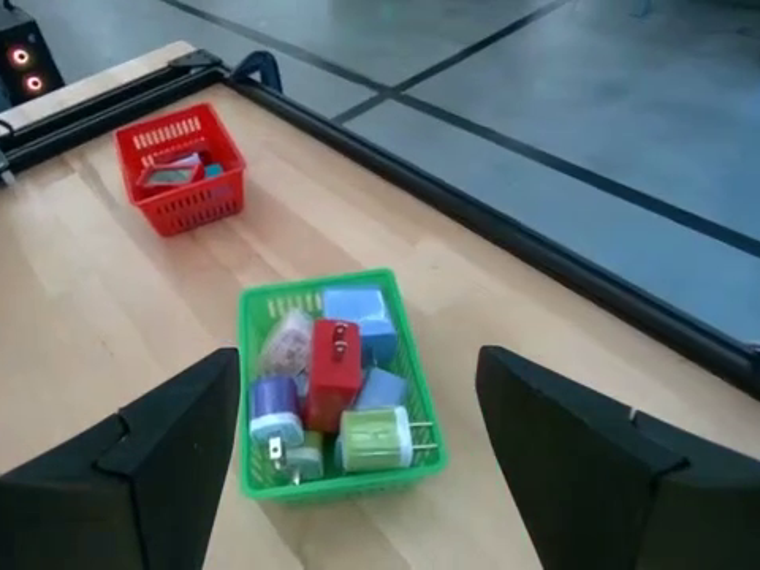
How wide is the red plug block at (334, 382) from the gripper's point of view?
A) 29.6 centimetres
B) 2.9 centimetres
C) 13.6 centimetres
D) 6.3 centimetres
B
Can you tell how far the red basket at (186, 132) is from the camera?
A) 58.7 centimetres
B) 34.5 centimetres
A
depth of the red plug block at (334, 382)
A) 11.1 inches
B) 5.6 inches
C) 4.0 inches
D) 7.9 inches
A
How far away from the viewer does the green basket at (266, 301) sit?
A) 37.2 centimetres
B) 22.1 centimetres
A
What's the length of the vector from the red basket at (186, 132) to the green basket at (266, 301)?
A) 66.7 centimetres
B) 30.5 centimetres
B
